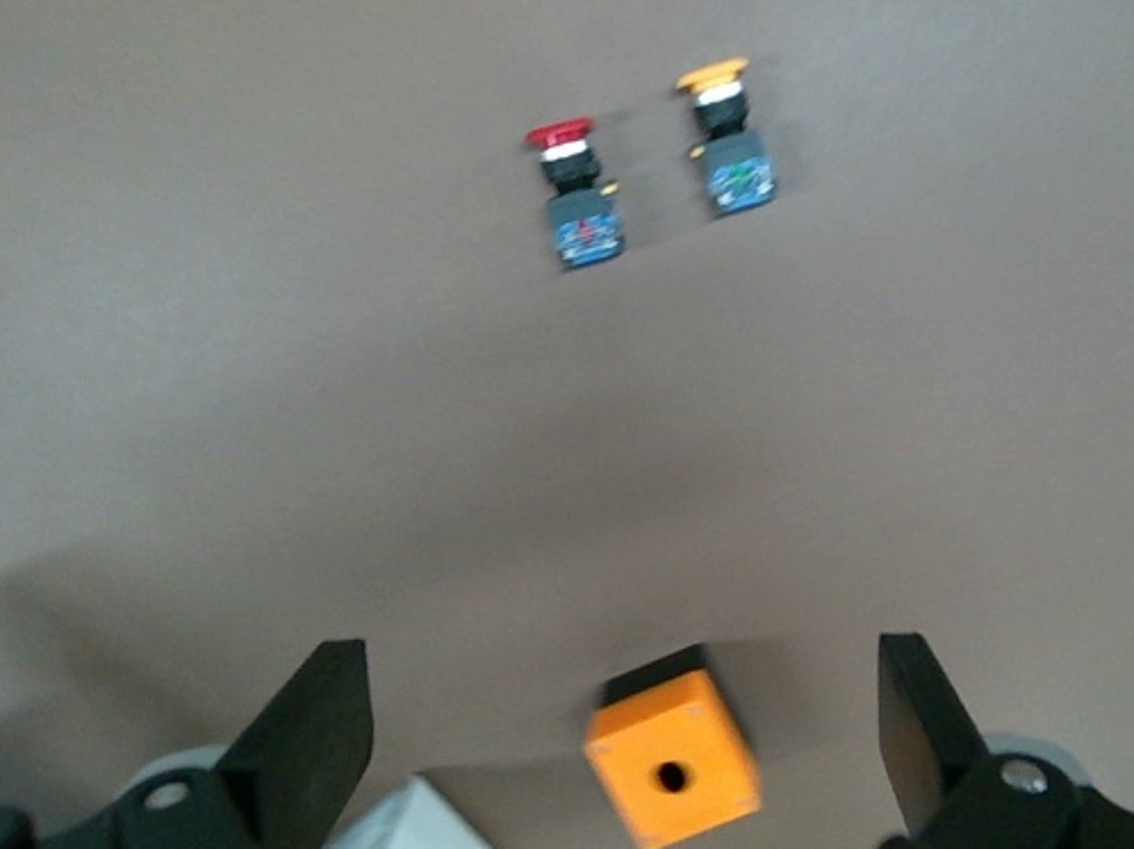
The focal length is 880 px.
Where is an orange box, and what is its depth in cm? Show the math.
Pixel: (668, 752)
Endpoints: (630, 674), (706, 830)
Span in the image = √((706 - 630)² + (830 - 674)²) = 174 px
True span ≈ 9.8 cm
Distance from the camera = focal length × true span / span in the image = 880 × 9.8 / 174 = 49.6 cm
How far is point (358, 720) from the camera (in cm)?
14.7
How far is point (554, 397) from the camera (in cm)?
52.8
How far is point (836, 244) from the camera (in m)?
0.503
